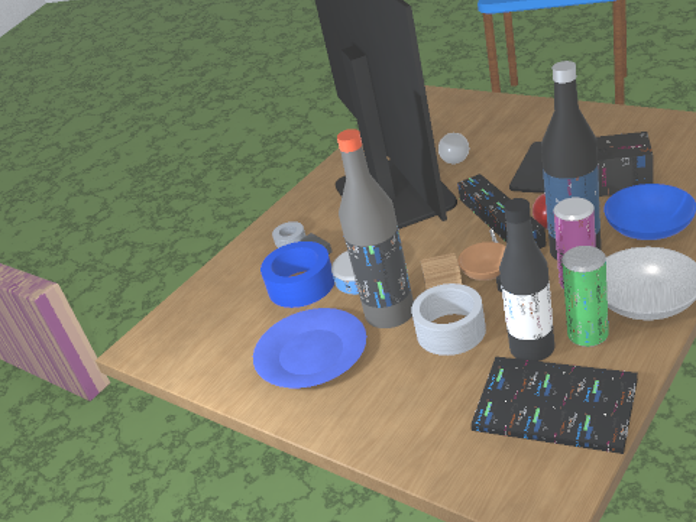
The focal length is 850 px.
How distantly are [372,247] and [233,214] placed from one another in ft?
5.631

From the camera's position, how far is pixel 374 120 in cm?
141.4

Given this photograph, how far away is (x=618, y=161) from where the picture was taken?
135.1 cm

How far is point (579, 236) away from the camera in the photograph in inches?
45.40

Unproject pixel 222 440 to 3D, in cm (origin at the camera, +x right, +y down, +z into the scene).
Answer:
(-29.7, 42.3, 199.1)

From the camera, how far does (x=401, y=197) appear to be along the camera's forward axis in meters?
1.503

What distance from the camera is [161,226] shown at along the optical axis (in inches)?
112.47

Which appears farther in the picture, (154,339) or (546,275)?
(154,339)

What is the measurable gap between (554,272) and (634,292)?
124 millimetres

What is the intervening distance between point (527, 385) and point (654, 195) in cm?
44.3

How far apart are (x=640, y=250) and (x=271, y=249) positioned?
610 mm

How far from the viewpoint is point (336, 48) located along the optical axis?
1548 mm

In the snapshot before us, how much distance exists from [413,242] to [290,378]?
1.145 ft

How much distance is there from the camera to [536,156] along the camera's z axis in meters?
1.520

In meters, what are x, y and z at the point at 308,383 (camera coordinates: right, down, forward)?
(-0.054, 0.169, 1.160)

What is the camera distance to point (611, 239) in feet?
4.263

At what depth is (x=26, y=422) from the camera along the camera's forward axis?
2.188m

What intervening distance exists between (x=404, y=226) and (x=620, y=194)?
350 mm

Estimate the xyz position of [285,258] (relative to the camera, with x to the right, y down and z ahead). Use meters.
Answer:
(-0.101, -0.005, 1.380)
